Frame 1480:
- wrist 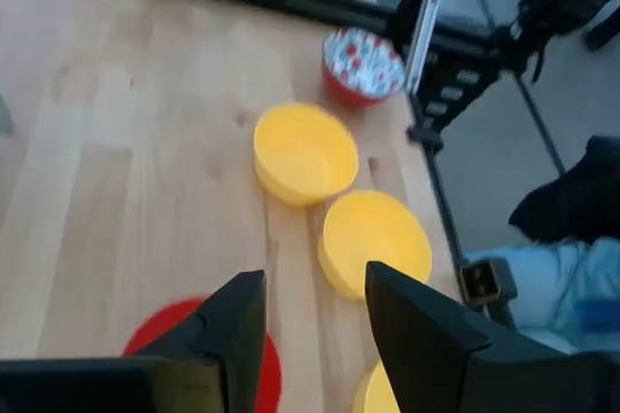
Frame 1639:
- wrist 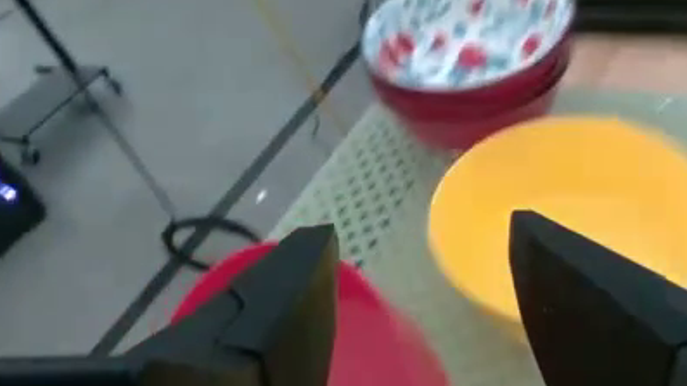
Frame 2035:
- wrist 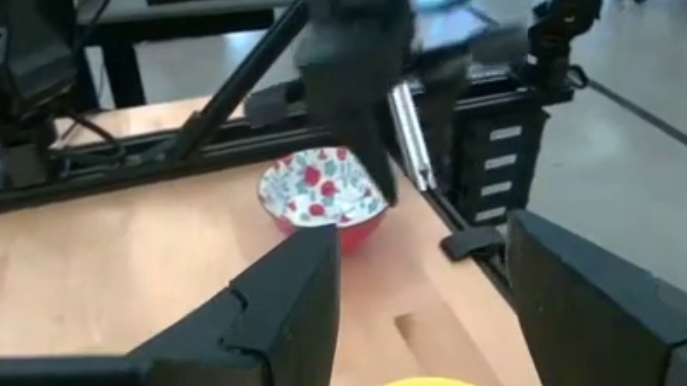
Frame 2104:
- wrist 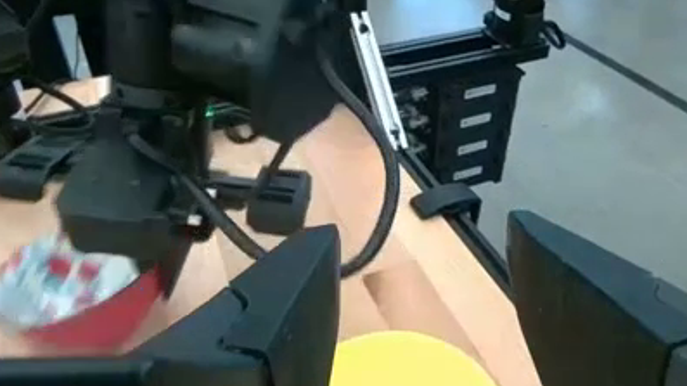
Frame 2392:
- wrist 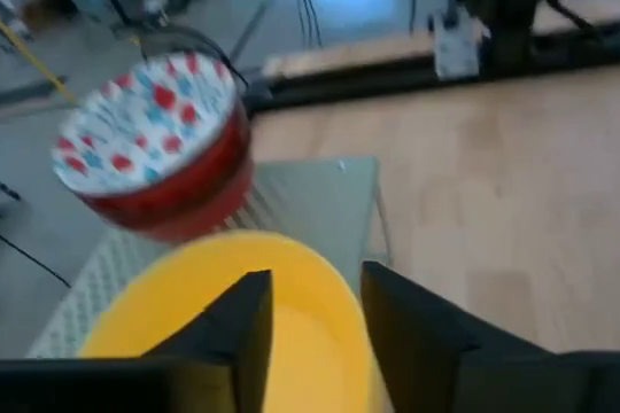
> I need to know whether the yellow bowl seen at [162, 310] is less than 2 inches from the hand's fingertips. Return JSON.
{"result": false}
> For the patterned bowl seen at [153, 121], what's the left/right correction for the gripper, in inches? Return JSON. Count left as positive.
{"left_in": 4.0}
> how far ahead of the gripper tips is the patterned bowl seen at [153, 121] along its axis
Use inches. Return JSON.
{"result_in": 6.9}
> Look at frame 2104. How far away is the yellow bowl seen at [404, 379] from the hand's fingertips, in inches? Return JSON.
{"result_in": 10.1}
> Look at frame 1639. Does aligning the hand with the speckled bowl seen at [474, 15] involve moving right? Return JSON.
{"result": true}
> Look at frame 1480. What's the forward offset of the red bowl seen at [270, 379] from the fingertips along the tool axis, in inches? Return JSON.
{"result_in": 5.1}
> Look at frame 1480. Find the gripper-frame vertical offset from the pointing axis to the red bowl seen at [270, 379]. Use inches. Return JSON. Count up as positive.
{"up_in": -6.6}
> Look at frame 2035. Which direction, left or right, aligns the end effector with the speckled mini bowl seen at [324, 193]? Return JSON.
{"result": "left"}
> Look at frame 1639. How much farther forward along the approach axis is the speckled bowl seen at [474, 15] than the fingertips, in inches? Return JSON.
{"result_in": 10.1}
